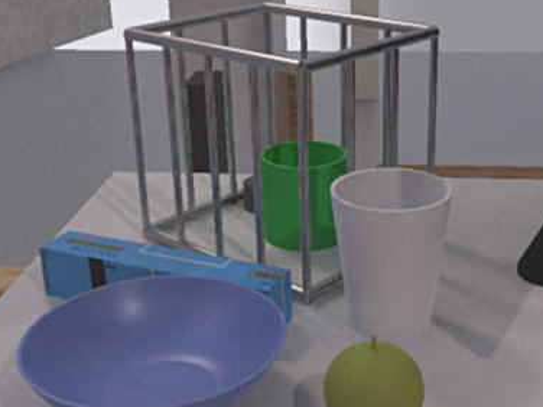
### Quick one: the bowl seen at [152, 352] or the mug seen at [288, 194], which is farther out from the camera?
It's the mug.

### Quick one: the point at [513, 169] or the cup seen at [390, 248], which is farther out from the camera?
It's the point at [513, 169].

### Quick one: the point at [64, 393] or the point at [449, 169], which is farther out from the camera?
It's the point at [449, 169].

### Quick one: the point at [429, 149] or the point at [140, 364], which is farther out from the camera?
It's the point at [429, 149].

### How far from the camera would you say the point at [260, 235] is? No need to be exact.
0.76 meters, roughly.

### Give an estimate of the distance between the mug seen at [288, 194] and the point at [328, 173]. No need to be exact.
roughly 0.04 meters

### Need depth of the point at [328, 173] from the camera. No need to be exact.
Approximately 0.82 meters.

